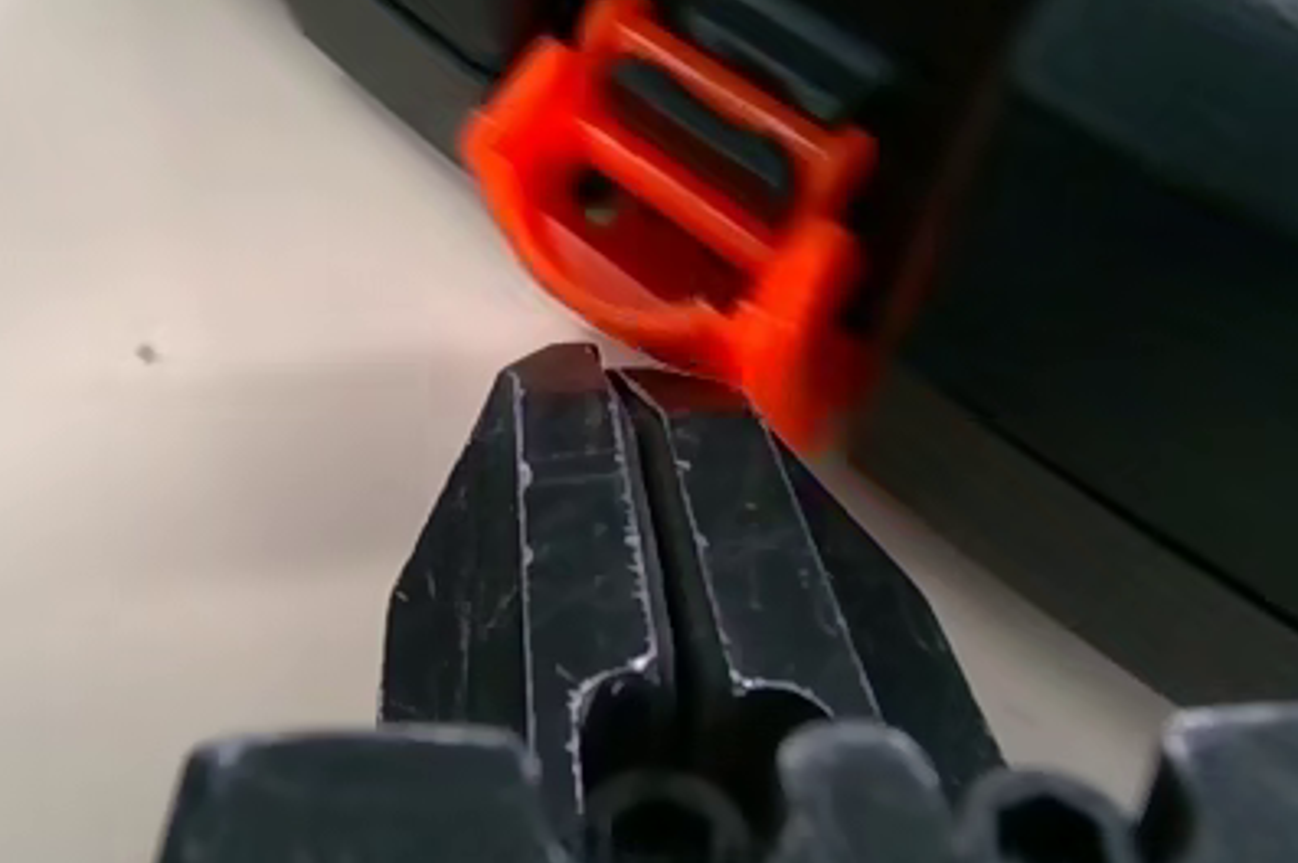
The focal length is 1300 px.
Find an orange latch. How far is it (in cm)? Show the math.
Location: (711, 276)
Opposite edges: (501, 85), (846, 304)
Apparent size = √((846 − 501)² + (304 − 85)²) = 409 px
Real size ≈ 3.1 cm
Depth = focal length × real size ÷ apparent size = 1300 × 3.1 ÷ 409 = 9.9 cm
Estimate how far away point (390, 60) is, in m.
0.126
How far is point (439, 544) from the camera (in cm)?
7.7
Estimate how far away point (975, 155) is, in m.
0.075
